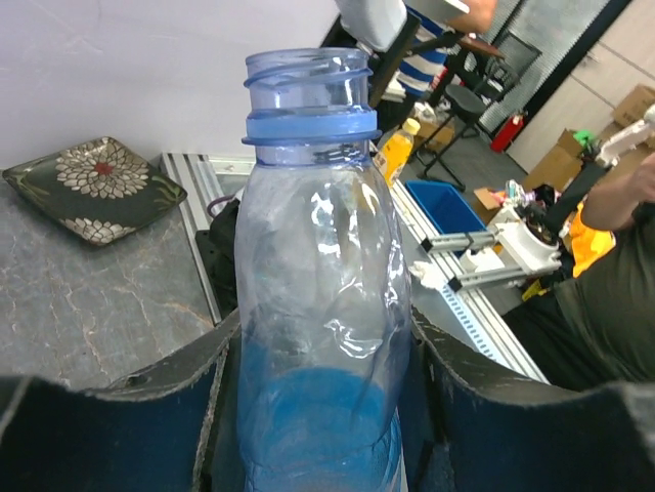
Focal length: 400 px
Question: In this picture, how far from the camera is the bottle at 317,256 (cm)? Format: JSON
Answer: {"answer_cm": 8.8}

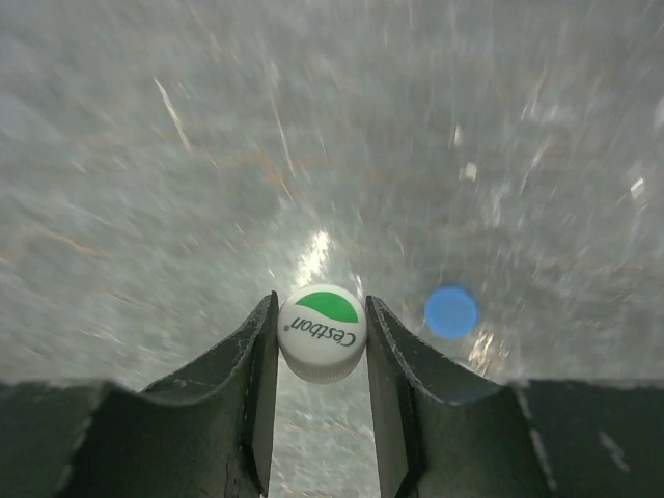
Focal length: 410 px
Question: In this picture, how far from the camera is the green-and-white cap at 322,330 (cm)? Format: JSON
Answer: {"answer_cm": 13.2}

